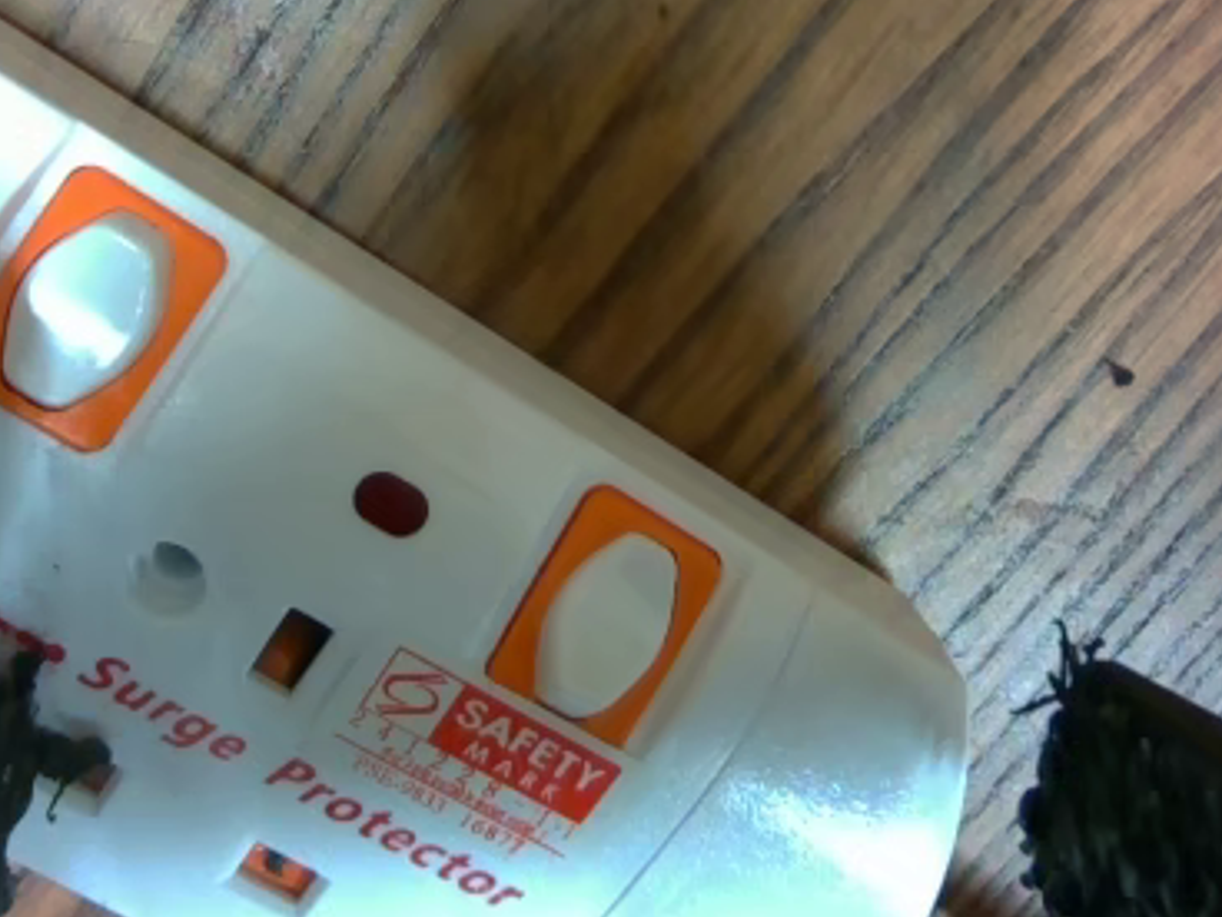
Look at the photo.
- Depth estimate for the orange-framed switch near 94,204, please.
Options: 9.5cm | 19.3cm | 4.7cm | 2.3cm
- 9.5cm
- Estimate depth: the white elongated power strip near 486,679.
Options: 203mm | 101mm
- 101mm
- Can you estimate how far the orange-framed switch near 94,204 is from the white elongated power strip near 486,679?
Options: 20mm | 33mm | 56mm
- 56mm
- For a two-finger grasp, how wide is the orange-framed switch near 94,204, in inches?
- 0.6in
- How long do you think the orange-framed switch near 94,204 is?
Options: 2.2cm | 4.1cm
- 2.2cm
